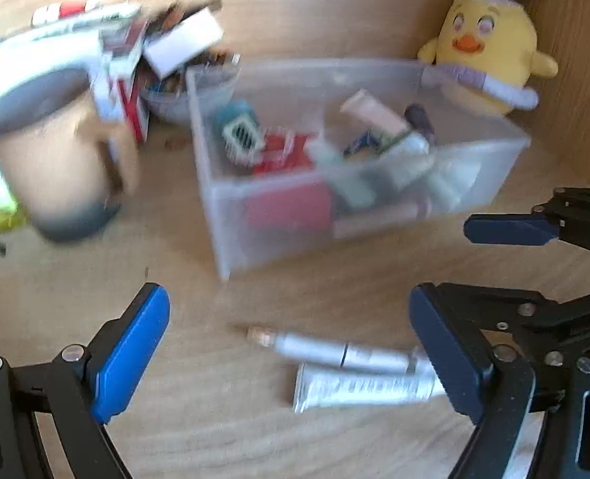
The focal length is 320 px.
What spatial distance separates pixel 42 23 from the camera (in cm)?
20.0

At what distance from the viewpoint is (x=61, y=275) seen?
0.188m

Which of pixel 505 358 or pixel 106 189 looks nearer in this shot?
pixel 505 358

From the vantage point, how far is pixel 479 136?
0.257m

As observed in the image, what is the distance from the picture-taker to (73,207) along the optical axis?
0.591 ft

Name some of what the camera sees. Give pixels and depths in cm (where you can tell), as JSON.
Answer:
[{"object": "red flat packet", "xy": [284, 152], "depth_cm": 24.2}, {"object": "brown mug", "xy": [48, 159], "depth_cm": 14.7}, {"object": "clear bin", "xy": [472, 170]}]

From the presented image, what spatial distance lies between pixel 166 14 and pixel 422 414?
15.36 inches

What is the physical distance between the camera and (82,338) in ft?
0.534

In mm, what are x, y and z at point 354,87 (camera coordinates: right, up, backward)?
(61, 153, -295)

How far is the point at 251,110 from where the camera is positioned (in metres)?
0.274

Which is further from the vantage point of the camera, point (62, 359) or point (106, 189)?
point (106, 189)

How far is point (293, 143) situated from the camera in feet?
0.804

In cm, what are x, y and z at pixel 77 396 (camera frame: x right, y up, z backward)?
(-4.8, -3.8, -5.4)

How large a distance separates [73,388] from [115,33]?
0.800ft

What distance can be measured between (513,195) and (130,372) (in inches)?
13.51

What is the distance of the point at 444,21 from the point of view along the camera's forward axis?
34.1 centimetres

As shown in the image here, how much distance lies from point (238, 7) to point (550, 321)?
0.393 metres

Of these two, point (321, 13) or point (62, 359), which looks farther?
point (321, 13)
